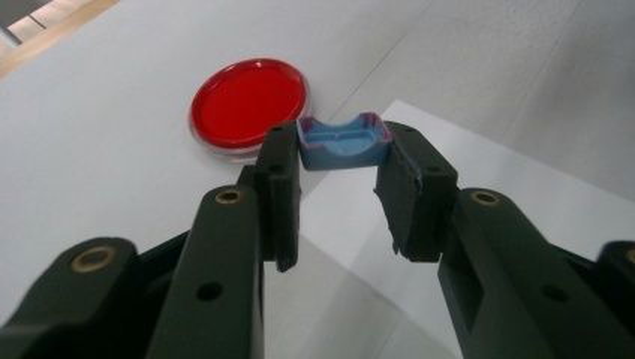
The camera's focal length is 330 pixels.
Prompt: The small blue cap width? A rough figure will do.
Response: about 12 mm

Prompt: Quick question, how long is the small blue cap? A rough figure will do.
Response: about 24 mm

